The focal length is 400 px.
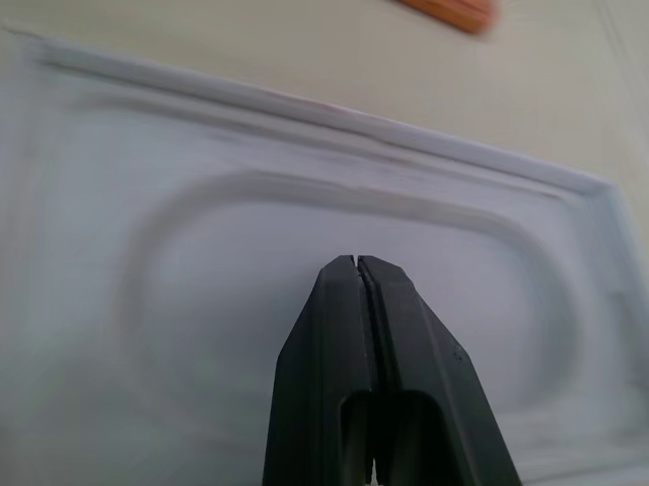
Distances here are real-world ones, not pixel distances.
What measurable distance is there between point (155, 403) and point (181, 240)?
3.5cm

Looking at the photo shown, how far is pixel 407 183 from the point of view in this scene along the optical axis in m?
0.120

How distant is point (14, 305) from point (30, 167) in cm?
3.0

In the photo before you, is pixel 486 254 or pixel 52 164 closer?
pixel 52 164

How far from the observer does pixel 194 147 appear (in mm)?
100

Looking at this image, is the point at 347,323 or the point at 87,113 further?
the point at 87,113

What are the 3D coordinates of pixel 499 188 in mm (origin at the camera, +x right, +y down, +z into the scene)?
(61, -18, 135)

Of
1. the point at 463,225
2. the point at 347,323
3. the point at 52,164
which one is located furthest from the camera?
the point at 463,225

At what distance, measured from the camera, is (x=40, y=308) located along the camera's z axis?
77mm

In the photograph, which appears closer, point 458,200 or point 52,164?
point 52,164

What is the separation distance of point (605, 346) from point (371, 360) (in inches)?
4.37

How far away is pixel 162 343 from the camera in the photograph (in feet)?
0.272

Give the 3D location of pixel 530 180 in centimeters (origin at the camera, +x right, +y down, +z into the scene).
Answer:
(7.6, -2.2, 14.3)

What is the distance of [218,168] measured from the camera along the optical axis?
0.100 m

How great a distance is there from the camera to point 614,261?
0.476ft

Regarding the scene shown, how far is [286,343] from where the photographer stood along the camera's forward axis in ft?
0.223

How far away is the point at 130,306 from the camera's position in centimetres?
8.3

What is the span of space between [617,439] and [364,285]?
0.100m

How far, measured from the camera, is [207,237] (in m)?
0.095

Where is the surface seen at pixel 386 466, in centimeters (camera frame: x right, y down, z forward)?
(1.1, 3.5, 6.2)

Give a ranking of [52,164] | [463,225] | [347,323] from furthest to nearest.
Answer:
1. [463,225]
2. [52,164]
3. [347,323]

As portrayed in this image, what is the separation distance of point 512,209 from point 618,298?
0.051 meters
